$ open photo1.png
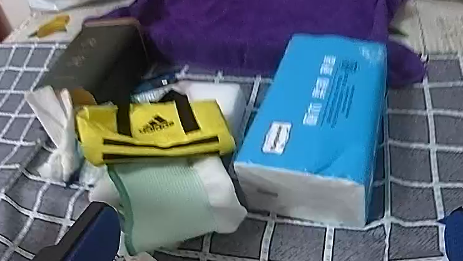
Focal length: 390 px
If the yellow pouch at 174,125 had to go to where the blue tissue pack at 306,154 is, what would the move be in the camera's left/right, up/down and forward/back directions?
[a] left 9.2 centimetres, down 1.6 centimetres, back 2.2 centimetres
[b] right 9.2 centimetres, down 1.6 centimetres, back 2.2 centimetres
b
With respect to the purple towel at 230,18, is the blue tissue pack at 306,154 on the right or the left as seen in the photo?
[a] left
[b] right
b
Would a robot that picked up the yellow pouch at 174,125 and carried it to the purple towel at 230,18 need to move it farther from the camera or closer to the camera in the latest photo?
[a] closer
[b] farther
b
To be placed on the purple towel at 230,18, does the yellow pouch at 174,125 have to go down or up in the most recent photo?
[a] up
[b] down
a
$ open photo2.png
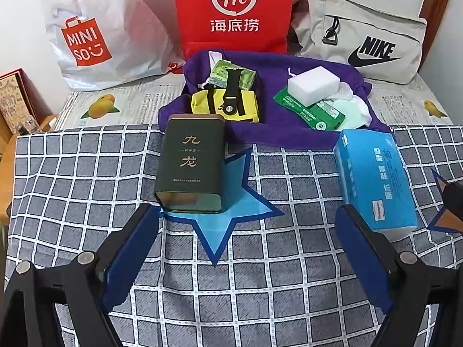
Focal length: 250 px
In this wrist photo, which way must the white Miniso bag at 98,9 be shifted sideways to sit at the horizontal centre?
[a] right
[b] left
a
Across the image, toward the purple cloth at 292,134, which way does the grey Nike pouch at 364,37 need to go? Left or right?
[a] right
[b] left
b
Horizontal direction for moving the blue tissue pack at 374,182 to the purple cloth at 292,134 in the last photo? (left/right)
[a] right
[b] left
b
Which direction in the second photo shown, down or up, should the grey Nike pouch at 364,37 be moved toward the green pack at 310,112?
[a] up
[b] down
b
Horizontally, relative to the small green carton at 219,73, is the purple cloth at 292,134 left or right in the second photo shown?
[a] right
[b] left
a
